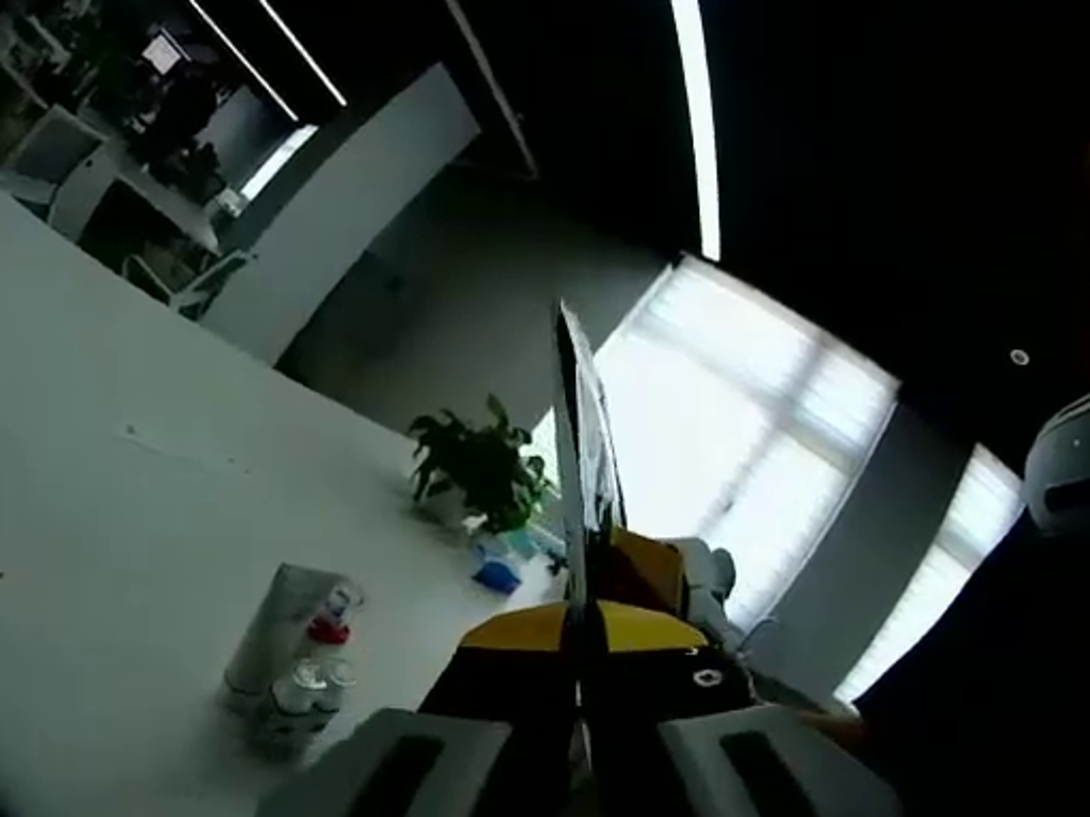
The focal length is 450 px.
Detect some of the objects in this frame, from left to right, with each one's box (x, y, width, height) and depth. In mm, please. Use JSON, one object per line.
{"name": "clear plastic bottle", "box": [252, 659, 76, 98], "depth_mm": 224}
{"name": "green potted plant", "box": [410, 395, 136, 140], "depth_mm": 1137}
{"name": "blue plastic object", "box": [474, 559, 46, 36], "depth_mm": 995}

